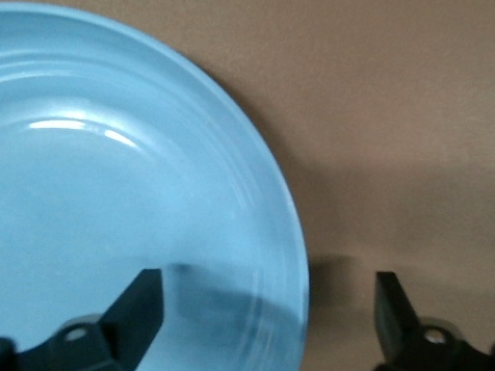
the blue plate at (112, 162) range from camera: 15.5 centimeters.
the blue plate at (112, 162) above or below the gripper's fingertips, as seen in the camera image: Above.
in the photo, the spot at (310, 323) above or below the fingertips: Below.
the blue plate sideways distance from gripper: Left by 6.1 centimeters.
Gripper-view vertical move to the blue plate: Up.
